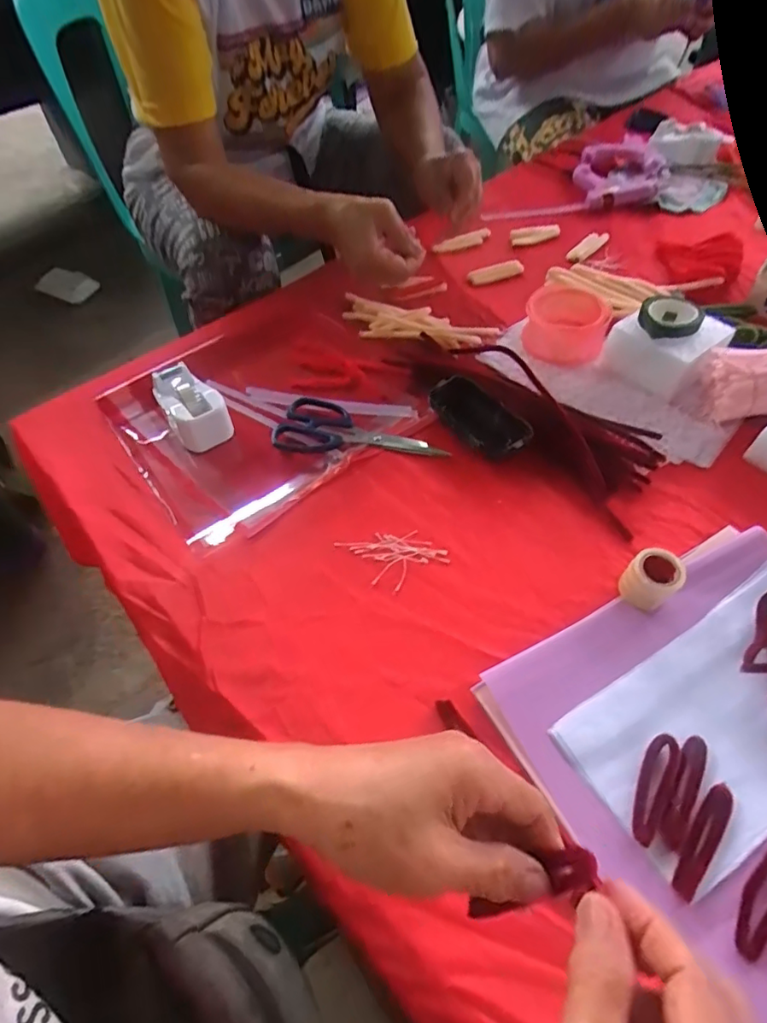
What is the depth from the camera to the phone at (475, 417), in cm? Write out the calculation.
Edges: (434, 385), (520, 450)
True size across the line of sight ≈ 10.6 cm
Size in the image = √((520 − 434)² + (450 − 385)²) = 108 px
Focal length ≈ 560 px
Distance = focal length × true size ÷ size in the image = 560 × 10.6 ÷ 108 = 55.0 cm
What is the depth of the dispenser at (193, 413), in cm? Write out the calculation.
Edges: (172, 365), (215, 448)
True size across the line of sight ≈ 9.9 cm
Size in the image = √((215 − 172)² + (448 − 365)²) = 93 px
Distance = focal length × true size ÷ size in the image = 560 × 9.9 ÷ 93 = 59.6 cm
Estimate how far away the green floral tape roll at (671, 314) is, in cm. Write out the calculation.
Edges: (637, 316), (704, 316)
True size across the line of sight ≈ 6.9 cm
Size in the image = 704 − 637 = 67 px
Distance = focal length × true size ÷ size in the image = 560 × 6.9 ÷ 67 = 57.7 cm
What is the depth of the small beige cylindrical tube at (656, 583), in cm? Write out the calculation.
Edges: (627, 603), (675, 555)
True size across the line of sight ≈ 5.3 cm
Size in the image = √((675 − 627)² + (603 − 555)²) = 68 px
Distance = focal length × true size ÷ size in the image = 560 × 5.3 ÷ 68 = 43.6 cm
